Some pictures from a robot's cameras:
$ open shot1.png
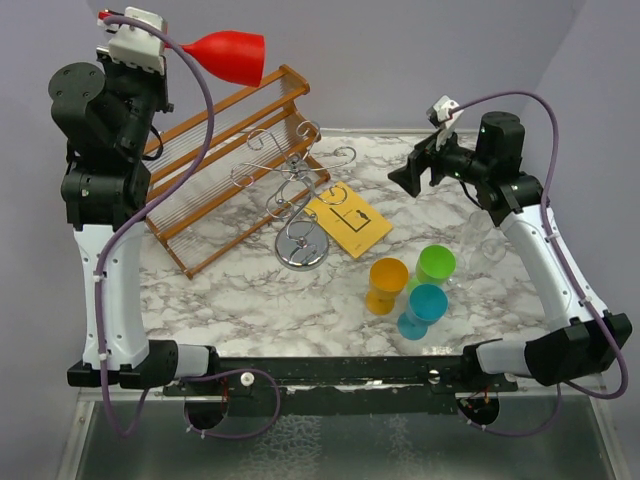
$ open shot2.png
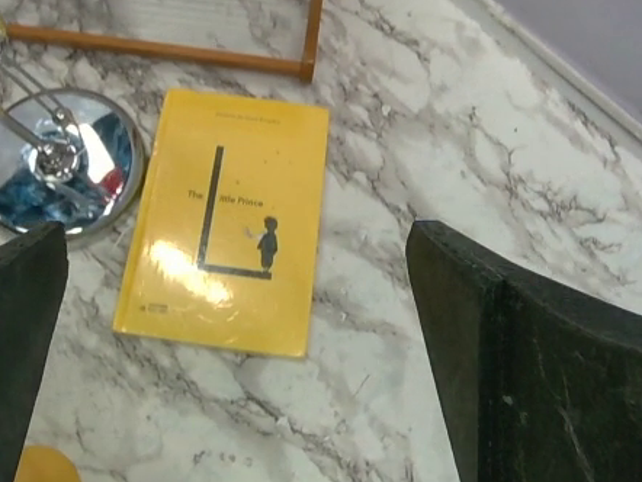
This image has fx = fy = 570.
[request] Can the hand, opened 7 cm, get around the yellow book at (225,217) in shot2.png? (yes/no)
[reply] No
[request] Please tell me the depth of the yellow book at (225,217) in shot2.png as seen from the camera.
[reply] Roughly 46.9 cm
